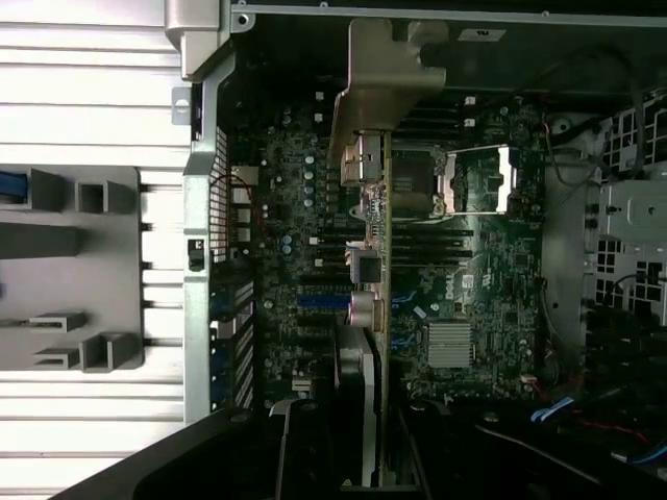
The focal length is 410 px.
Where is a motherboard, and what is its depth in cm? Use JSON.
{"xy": [462, 234], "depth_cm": 40.4}
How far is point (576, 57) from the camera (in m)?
0.31
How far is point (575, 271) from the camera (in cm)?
42.3
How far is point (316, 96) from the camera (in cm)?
38.0
